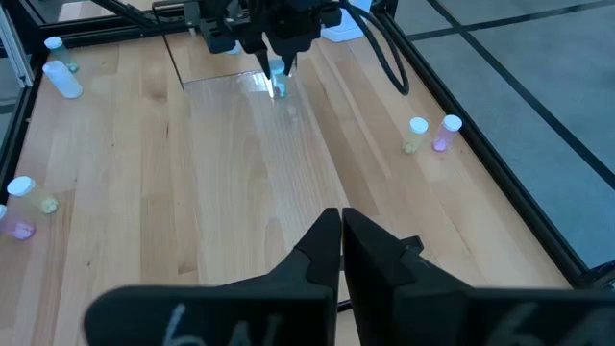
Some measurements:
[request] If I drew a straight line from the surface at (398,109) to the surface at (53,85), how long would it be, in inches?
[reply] 26.0
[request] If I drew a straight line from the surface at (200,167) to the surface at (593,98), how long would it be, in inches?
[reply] 89.7
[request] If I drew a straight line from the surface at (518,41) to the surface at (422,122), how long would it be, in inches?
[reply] 86.5
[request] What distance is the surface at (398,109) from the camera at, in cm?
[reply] 56.6
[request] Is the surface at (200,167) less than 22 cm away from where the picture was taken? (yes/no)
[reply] no
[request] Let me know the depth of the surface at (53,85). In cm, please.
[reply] 59.7
